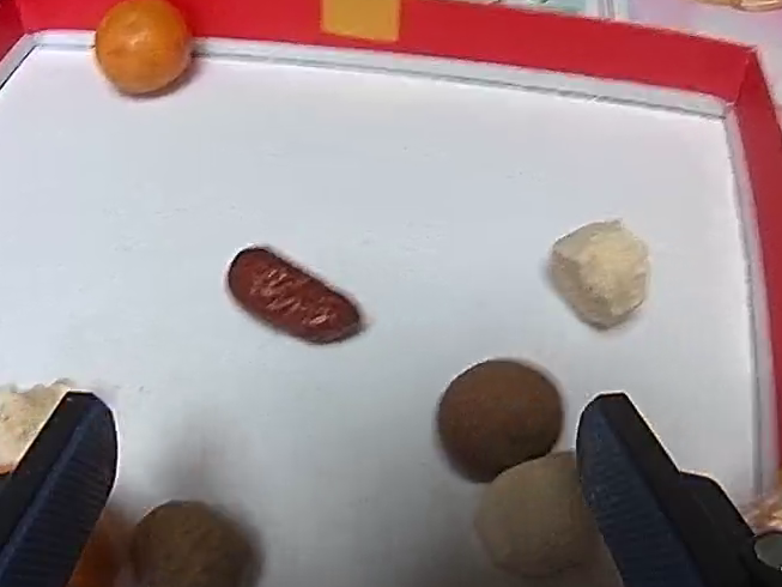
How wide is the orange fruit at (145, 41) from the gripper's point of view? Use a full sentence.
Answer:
In reality, the orange fruit at (145, 41) is 30 millimetres wide.
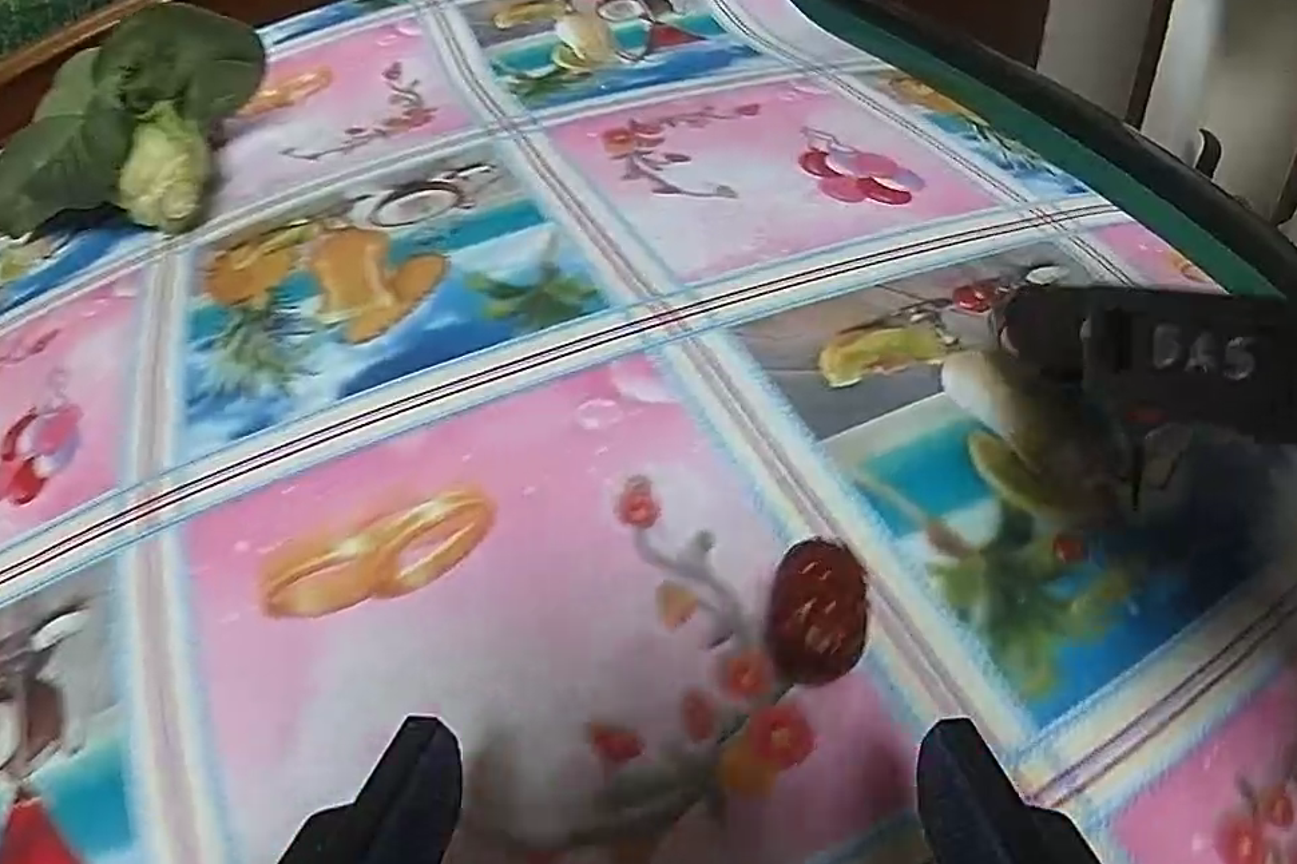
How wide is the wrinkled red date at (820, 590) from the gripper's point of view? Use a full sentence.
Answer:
In reality, the wrinkled red date at (820, 590) is 18 millimetres wide.
